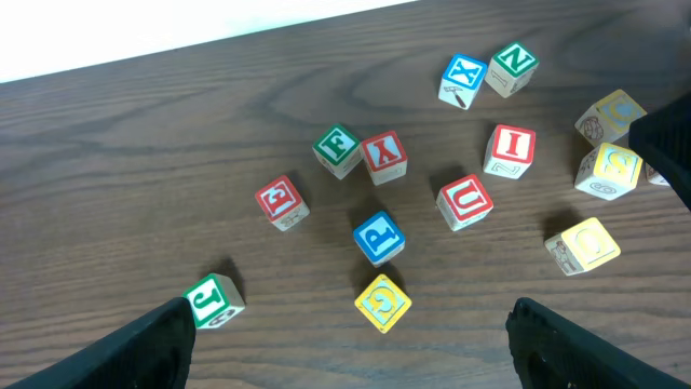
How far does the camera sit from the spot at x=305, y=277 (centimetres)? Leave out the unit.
28.8
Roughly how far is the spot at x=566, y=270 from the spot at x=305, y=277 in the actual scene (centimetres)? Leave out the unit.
20.2
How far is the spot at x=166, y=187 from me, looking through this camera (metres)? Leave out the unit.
0.331
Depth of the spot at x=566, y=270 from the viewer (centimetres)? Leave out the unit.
26.2
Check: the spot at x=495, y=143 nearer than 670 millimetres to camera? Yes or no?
Yes.
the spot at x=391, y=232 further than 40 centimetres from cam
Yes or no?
No.
